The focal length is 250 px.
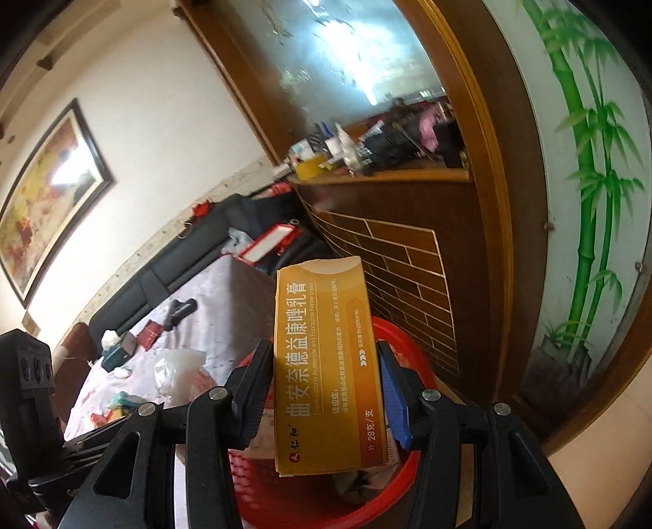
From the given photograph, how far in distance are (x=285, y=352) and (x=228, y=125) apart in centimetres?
194.9

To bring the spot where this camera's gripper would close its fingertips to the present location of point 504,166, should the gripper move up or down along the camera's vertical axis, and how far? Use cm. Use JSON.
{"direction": "up", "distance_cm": 16.8}

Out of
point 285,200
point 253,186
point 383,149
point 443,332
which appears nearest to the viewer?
point 383,149

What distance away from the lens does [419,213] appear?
1.312 ft

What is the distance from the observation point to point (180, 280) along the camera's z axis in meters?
1.537

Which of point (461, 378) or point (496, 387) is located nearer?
point (496, 387)

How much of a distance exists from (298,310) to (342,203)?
1.796 ft

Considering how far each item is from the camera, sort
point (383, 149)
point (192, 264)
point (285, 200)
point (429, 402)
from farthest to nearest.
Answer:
point (192, 264) → point (285, 200) → point (383, 149) → point (429, 402)

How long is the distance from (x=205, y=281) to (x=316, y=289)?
0.655 m

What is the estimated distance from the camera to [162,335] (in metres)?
0.546

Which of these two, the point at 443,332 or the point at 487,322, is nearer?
the point at 487,322

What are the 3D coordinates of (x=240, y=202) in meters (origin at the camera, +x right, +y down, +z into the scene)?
(-0.548, -0.532, 1.574)

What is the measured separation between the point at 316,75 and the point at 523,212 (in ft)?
2.387

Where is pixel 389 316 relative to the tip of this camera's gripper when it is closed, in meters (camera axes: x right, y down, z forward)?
(0.243, 0.094, 0.739)

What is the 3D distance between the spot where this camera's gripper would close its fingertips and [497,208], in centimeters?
27.5

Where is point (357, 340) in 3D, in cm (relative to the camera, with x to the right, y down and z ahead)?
(1.6, 2.7, 11.0)

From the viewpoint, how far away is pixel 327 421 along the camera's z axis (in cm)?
9.0

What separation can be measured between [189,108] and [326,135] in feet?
4.766

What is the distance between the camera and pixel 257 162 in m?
1.685

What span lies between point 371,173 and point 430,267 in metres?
0.220

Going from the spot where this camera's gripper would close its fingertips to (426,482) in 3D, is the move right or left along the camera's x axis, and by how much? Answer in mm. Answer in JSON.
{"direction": "right", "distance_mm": 24}

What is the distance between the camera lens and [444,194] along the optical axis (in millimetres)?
320

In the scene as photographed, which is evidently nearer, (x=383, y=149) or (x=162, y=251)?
(x=383, y=149)

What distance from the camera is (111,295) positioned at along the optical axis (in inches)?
63.40

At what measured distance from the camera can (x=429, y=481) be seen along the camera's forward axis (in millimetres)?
41

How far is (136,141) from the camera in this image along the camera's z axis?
4.212ft

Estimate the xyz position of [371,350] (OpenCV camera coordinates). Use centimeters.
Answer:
(2.2, 3.1, 10.7)
